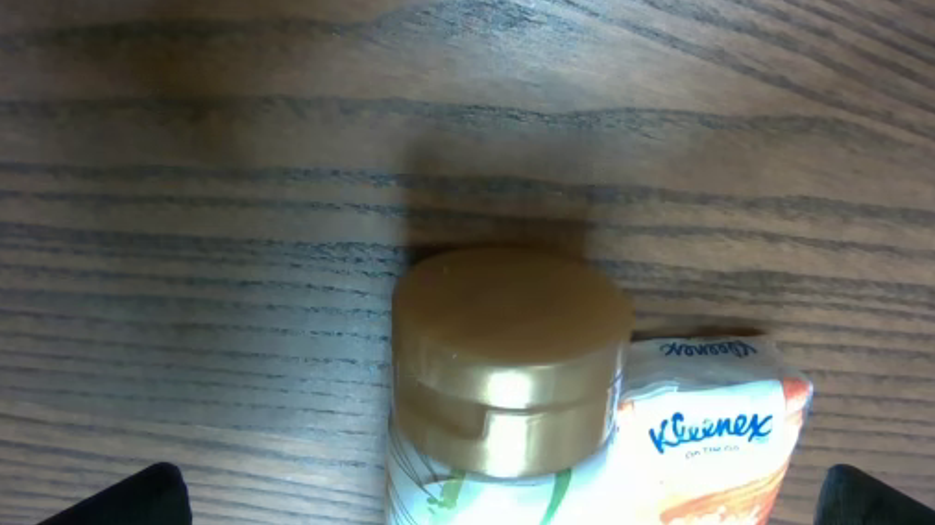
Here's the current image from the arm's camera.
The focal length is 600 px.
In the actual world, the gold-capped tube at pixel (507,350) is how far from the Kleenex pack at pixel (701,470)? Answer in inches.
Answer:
Looks like 2.9 in.
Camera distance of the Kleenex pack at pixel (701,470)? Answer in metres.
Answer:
About 0.147 m.
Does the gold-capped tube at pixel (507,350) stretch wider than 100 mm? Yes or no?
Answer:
no
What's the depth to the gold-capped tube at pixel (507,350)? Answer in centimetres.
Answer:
It's about 10.5 cm away.
